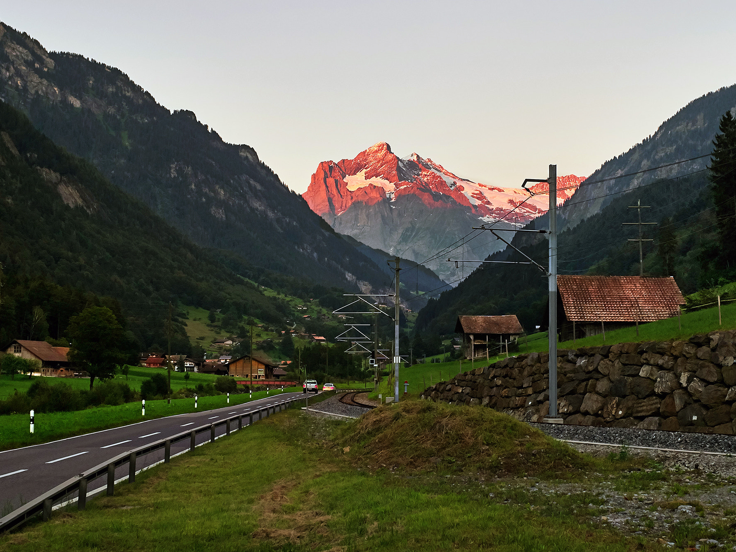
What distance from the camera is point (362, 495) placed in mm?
12969

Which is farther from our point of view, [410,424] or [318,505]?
[410,424]

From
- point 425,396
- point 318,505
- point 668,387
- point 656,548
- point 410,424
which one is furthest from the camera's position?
point 425,396

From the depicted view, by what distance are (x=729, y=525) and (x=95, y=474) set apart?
1110 centimetres

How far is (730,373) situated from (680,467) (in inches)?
362

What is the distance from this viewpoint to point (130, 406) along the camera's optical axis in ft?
177

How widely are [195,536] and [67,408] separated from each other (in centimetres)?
4352

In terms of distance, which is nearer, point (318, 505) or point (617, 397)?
point (318, 505)

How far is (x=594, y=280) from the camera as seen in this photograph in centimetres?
5815

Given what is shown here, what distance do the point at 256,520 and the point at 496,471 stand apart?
6.05m

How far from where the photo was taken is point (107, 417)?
39016 mm

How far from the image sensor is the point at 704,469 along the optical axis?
1453 cm

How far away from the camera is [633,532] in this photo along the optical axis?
8896mm

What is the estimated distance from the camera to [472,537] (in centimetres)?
888

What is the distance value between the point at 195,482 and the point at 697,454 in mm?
12656

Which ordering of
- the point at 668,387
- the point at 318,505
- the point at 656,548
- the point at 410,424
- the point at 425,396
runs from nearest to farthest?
the point at 656,548, the point at 318,505, the point at 410,424, the point at 668,387, the point at 425,396

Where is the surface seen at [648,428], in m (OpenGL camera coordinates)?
(10.49, -5.69, -24.59)

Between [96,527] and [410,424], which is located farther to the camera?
[410,424]

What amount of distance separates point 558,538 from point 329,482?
7719 mm

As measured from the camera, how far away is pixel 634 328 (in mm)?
38297

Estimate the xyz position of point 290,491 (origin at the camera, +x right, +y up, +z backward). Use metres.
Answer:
(-1.75, -4.84, -14.85)

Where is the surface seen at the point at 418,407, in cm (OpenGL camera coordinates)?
(158, -410, -2060)

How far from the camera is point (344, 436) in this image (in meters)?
22.8
